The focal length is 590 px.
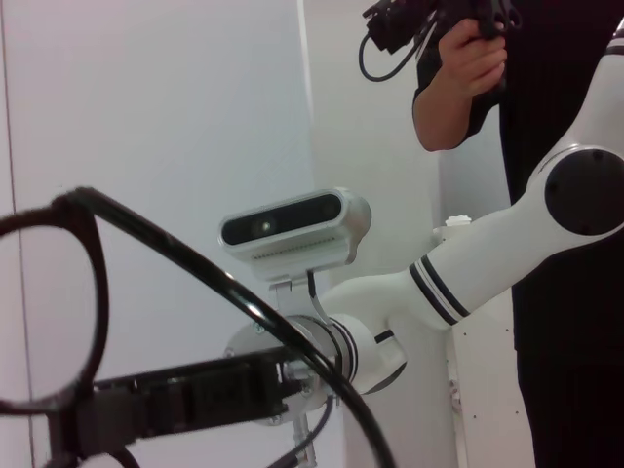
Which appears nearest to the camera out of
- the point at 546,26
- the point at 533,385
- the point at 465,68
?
the point at 465,68

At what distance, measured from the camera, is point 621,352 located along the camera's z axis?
0.866 meters

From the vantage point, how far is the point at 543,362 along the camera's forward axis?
96.4 cm

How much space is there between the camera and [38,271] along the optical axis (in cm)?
79.4

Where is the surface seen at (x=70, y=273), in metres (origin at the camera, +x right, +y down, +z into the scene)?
(-0.310, 0.048, 0.789)

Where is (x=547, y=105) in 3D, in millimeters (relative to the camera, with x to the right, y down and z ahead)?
(348, -189, 863)

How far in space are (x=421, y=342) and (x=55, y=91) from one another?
1.397 m

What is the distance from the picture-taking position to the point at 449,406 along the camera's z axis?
6.419ft

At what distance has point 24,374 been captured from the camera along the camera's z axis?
779 mm

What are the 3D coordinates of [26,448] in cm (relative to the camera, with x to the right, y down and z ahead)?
(-35.6, 27.0, 76.6)

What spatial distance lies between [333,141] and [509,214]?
1394 mm

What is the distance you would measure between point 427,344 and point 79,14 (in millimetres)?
1460

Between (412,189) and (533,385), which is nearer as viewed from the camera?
(533,385)

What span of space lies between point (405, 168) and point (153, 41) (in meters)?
1.335

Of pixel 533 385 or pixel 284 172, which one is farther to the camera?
pixel 533 385

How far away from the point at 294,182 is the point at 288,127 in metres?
0.074

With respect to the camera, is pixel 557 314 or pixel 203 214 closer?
pixel 203 214

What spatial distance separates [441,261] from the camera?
457mm

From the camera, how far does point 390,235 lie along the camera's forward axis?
1902 mm

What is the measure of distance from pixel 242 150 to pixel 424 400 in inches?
52.14

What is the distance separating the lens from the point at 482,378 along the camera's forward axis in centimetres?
187.8

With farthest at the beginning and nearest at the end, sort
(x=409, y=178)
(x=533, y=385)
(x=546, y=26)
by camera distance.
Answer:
(x=409, y=178) → (x=533, y=385) → (x=546, y=26)

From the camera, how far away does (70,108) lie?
0.805m
